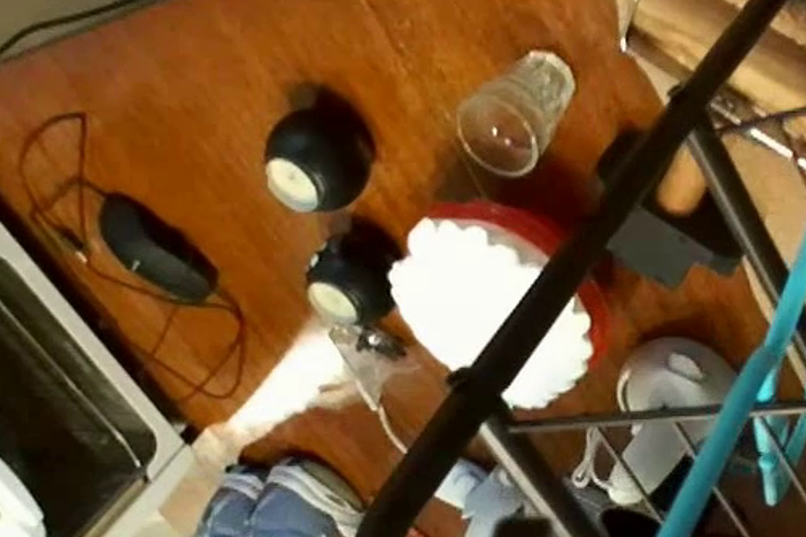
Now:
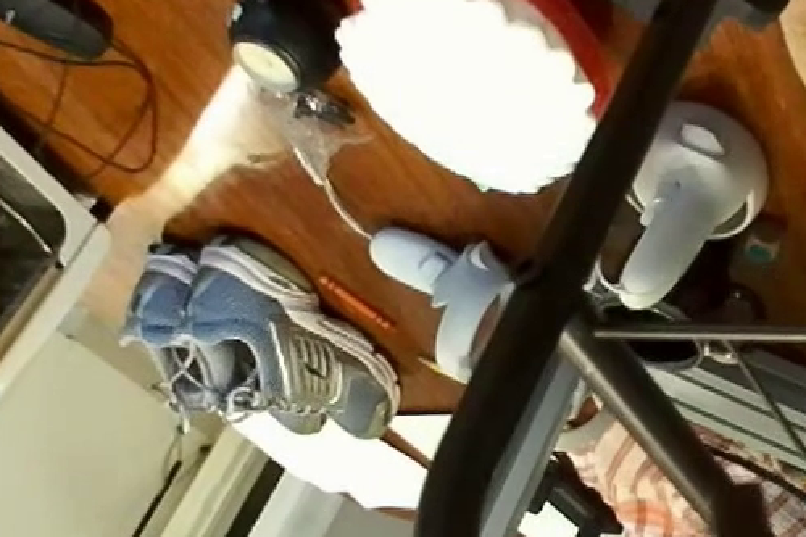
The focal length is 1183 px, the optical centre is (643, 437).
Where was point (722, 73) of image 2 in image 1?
[704, 313]
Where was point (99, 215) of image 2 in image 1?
[186, 438]
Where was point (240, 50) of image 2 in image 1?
[314, 291]
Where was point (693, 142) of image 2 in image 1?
[677, 368]
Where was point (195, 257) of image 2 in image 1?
[264, 475]
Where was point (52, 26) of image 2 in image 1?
[168, 274]
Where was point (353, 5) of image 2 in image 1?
[403, 252]
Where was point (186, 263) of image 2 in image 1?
[254, 481]
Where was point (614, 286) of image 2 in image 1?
[604, 482]
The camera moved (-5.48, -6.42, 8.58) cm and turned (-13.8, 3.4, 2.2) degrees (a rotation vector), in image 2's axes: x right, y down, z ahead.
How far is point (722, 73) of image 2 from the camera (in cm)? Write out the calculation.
Same point in image 1: (704, 313)
Lens distortion: small
Corrected for the turn = (704, 313) rotated by (13.8, -3.4, -2.2) degrees = (624, 11)
Shift in x = 624 - 722 = -98 px
Pixels from centre = 624 - 643 = -19 px
Depth = (focal length × move right - pixels from centre × move ahead) / shift = (1183 × (-5.48) - (-19) × 8.58) / (-98) = (-6482.84 - (-163.02)) / (-98) = -6319.82 / (-98) = 64.5 cm
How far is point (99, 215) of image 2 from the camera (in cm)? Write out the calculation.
Same point in image 1: (186, 438)
Lens distortion: small
Corrected for the turn = (186, 438) rotated by (13.8, -3.4, -2.2) degrees = (84, 164)
Shift in y = 164 - 215 = -51 px
Pixels from centre = 164 - 437 = -273 px
Depth = (focal length × move down - pixels from centre × move ahead) / shift = (1183 × (-6.42) - (-273) × 8.58) / (-51) = (-7594.86 - (-2342.34)) / (-51) = -5252.52 / (-51) = 103.0 cm
